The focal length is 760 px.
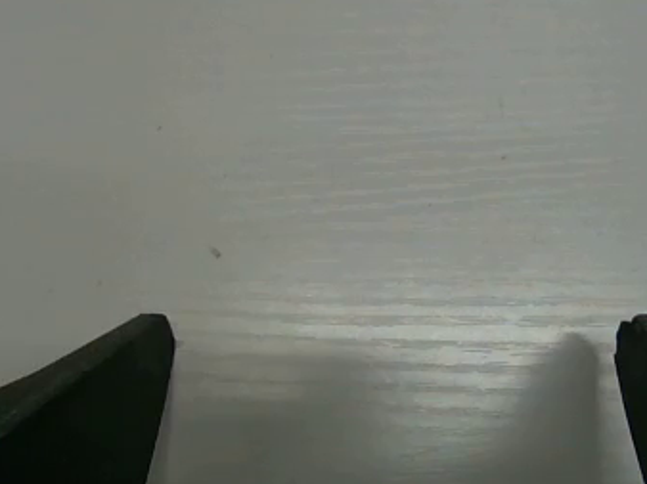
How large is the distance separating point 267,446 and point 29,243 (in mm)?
64

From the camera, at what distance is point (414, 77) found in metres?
0.169

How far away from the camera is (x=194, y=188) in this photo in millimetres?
163

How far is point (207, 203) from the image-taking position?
163mm

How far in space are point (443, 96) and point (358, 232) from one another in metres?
0.037

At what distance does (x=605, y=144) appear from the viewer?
166 millimetres

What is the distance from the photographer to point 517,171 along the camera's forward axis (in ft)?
0.540

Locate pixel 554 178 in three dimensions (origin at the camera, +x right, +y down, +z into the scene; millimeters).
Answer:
(52, -14, 164)

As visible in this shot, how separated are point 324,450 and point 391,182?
0.189 ft

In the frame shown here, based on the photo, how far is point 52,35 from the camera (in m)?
0.171

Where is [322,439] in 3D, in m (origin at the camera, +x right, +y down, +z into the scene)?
(0.000, 0.039, 0.152)

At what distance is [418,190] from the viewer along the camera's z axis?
16.3 centimetres

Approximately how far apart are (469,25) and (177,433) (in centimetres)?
11.0

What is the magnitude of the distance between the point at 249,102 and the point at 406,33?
0.039 m

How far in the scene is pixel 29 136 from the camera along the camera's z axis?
0.543ft

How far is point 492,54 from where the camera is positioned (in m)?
0.171

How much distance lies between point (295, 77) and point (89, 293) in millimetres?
63

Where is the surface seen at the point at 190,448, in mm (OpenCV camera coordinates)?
(-26, 40, 152)
